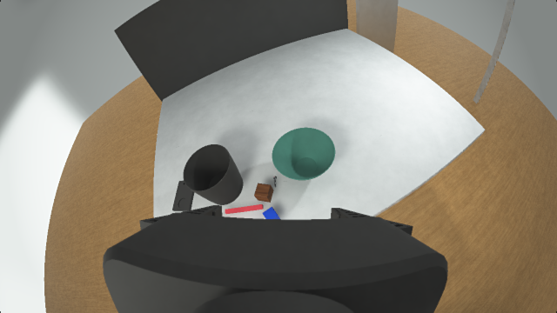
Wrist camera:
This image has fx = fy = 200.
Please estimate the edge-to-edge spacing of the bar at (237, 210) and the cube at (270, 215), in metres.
0.019
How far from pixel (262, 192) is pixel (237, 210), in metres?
0.085
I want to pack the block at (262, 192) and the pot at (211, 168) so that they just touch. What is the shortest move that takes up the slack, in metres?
0.049
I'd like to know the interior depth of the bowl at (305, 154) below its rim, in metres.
0.069
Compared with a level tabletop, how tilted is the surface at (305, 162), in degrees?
2
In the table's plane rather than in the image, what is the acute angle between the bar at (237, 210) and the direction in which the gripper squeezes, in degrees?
6
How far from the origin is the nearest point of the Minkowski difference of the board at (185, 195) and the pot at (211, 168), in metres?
0.047
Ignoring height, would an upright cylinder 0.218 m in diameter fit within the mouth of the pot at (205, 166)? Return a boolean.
False
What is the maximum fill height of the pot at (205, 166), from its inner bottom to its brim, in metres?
0.109
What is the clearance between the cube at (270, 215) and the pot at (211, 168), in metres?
0.091
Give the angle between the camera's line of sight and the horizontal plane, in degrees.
54
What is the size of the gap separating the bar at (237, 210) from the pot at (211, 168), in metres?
0.015
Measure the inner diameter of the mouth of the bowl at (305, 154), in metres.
0.149
